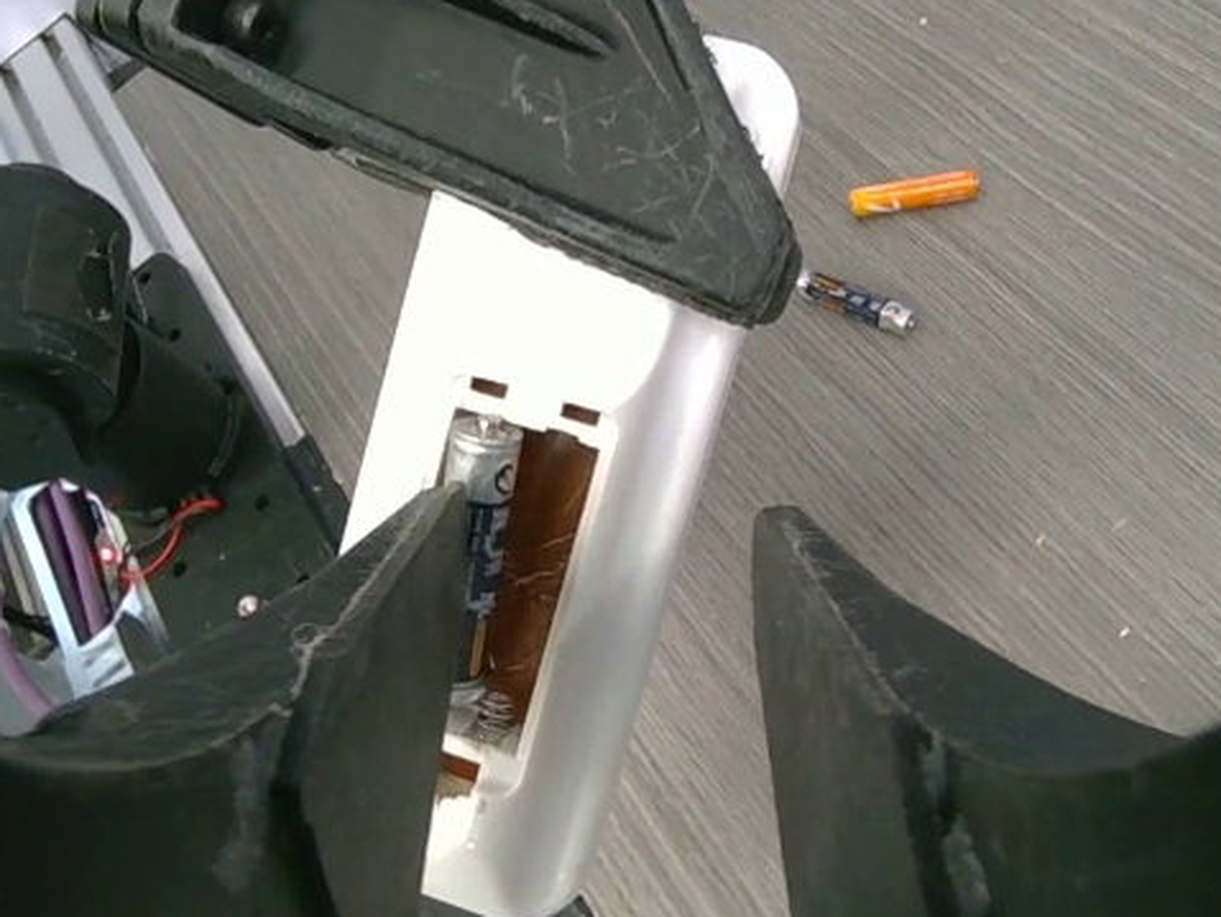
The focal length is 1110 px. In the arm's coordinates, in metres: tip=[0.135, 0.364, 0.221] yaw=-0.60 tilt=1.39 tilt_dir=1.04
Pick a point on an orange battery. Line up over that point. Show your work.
Orange battery: at (941, 190)
Where the gripper would land: (612, 532)
Error right in the picture ≈ 0.050 m
Error up in the picture ≈ 0.189 m
Picture right, in the arm's axes = (cos(yaw), sin(yaw)) = (cos(-0.60), sin(-0.60)) = (0.825, -0.565)
Picture up, in the arm's axes = (-sin(yaw), cos(yaw)) = (0.565, 0.825)
Move = error right × picture right + error up × picture up = 0.050 × (0.825, -0.565) + 0.189 × (0.565, 0.825) = (0.148, 0.128) m
Goal = tip + move = (0.135, 0.364) + (0.148, 0.128) = (0.283, 0.492) m
Distance to move = √(0.148² + 0.128²) = 0.196 m
Already lined up (within 0.02 m)? 0.196 ≥ 0.02, so no
